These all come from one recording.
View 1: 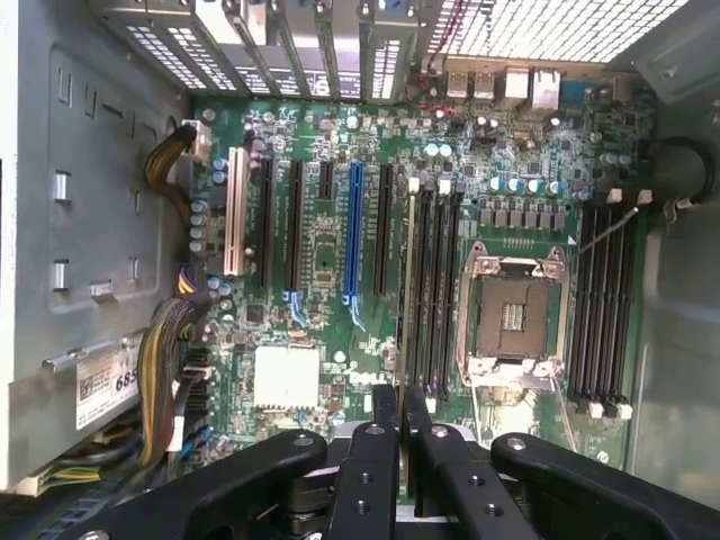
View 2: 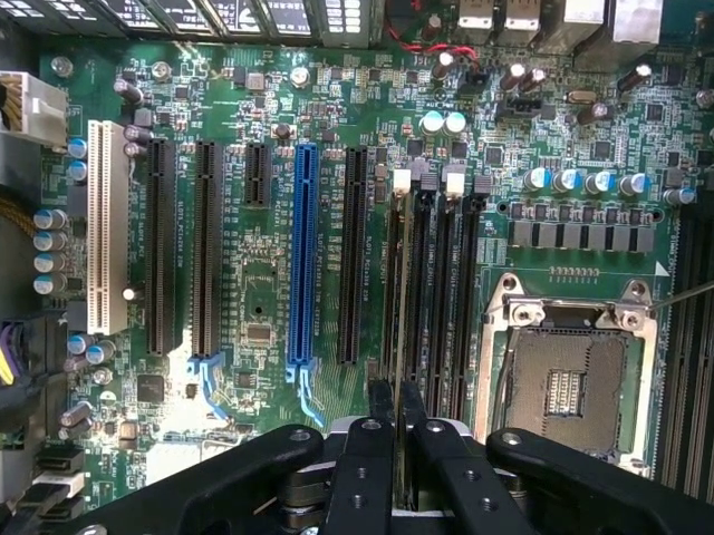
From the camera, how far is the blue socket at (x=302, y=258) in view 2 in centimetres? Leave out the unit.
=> 17.8
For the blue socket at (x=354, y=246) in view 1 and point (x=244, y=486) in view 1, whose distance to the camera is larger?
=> blue socket at (x=354, y=246) in view 1
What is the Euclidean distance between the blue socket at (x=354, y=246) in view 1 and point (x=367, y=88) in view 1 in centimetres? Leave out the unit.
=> 10.1
